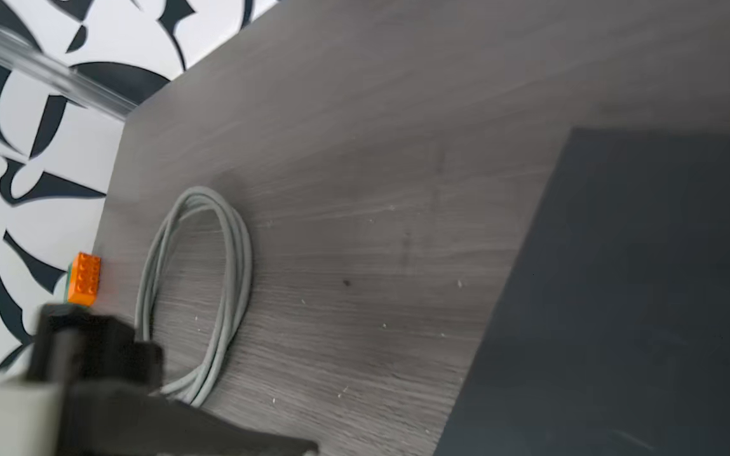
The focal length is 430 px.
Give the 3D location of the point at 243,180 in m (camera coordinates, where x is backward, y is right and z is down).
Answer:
(-0.371, -0.110, -0.040)

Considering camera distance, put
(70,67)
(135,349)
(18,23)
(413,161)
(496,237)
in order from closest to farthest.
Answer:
1. (135,349)
2. (496,237)
3. (413,161)
4. (18,23)
5. (70,67)

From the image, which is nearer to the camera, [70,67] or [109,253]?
[109,253]

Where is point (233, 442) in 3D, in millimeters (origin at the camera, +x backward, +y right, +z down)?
(-137, -45, 69)

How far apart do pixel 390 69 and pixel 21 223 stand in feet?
2.141

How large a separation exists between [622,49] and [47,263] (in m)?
0.767

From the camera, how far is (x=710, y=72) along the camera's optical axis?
0.183 meters

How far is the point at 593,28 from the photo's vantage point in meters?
0.215

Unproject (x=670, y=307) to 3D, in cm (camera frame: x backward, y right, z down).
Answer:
(-14.3, 8.6, 2.3)

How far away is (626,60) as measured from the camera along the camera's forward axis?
20.2 centimetres

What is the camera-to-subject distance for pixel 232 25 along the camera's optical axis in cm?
52.0

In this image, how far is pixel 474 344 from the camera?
0.199 m

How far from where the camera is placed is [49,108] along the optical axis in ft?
2.110

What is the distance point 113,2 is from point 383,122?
1.475 feet

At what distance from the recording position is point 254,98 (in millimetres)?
401

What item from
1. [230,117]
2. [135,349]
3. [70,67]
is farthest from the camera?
[70,67]

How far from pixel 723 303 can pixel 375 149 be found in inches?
7.02

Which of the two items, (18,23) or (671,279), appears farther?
(18,23)

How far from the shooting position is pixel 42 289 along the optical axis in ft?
2.019

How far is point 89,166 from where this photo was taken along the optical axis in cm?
68.5

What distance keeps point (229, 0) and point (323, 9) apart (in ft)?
0.609

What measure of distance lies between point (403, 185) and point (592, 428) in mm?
144

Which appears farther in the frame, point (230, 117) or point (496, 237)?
point (230, 117)
